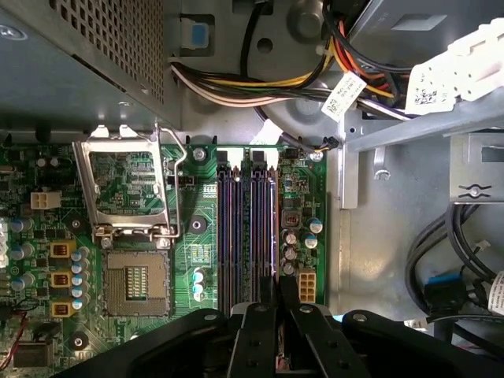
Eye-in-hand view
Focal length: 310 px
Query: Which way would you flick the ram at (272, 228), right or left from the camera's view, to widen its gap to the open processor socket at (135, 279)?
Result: right
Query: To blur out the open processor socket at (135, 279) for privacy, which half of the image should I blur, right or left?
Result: left
